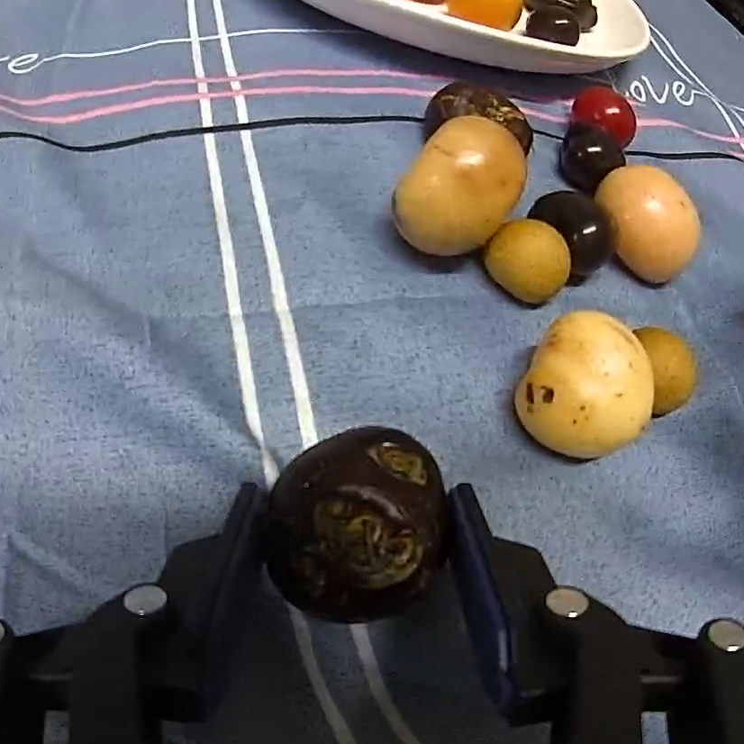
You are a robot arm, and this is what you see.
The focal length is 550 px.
Operator: If you edit the photo so the dark purple fruit at (356, 509) and the red tomato at (602, 106) trade places, would the red tomato at (602, 106) then be on the left or right of the dark purple fruit at (356, 509)?
A: left
B: right
Robot: A
Operator: If this photo were mirrored left-to-right, would the large tan fruit at (461, 188) appear on the right or left of the red tomato at (602, 106)?
A: left
B: right
Robot: B
Operator: Sorting objects by depth in ascending order, with depth measured from the camera, which comes first, the red tomato at (602, 106) or the dark purple fruit at (356, 509)?
A: the red tomato
B: the dark purple fruit
Robot: B
